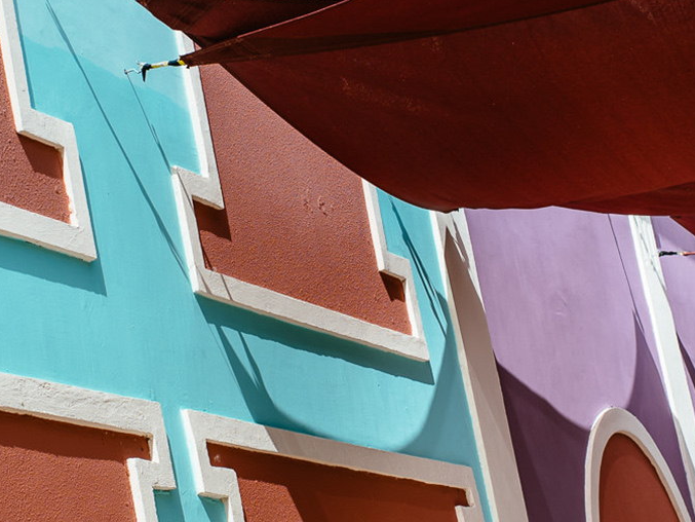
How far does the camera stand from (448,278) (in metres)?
6.91

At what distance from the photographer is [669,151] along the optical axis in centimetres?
503

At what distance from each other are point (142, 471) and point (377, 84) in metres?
1.15

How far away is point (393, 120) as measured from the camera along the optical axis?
4.80 meters

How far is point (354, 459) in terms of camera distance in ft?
18.4

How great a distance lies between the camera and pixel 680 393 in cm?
916

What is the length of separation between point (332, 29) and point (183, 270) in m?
1.05

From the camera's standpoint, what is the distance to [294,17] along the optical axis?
171 inches

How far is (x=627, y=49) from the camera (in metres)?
4.58

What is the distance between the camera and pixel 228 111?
5678 millimetres

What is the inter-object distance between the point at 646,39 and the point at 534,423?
2.98m

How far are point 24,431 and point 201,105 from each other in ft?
5.14

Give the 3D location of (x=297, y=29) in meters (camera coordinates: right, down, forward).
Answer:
(-0.12, -0.55, 4.28)

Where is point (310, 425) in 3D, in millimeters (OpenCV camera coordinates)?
(-113, 501, 5482)

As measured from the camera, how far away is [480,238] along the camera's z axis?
23.9 ft

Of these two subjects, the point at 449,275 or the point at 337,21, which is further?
the point at 449,275

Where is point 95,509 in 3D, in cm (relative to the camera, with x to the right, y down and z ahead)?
(-61, 60, 437)

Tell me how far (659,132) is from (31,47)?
5.60 feet

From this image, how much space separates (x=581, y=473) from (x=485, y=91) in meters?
3.30
